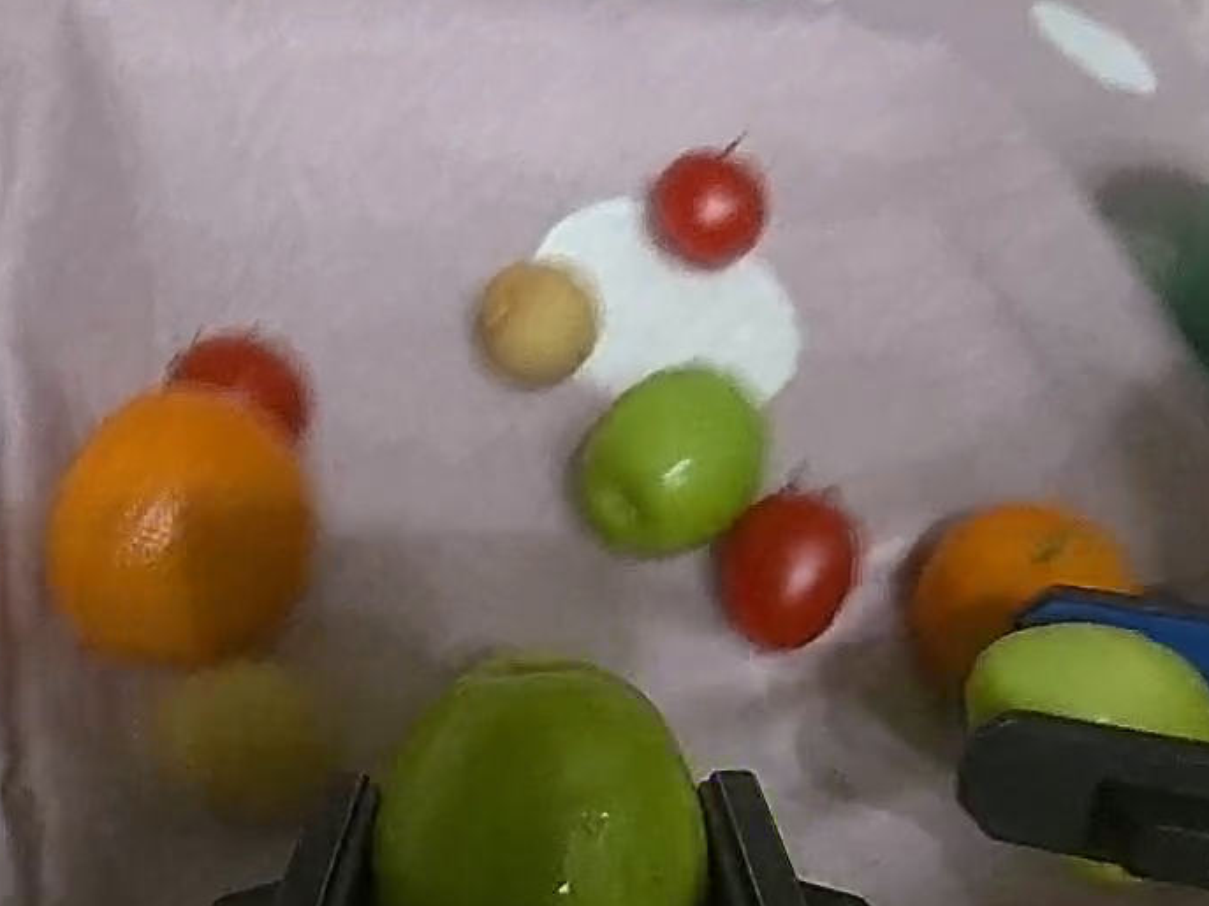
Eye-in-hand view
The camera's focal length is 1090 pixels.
**Question:** To grasp the beige ball seen at (537, 324), what opening width is needed?
**Answer:** 2.6 cm

**Question:** Need the farther of the beige ball seen at (537, 324) and the green fruit seen at (537, 824) from the camera.
**Answer:** the beige ball

**Question:** Which is farther from the spot the photo was taken from, the large orange seen at (185, 530) or the smaller orange seen at (1007, 553)?
**Answer:** the smaller orange

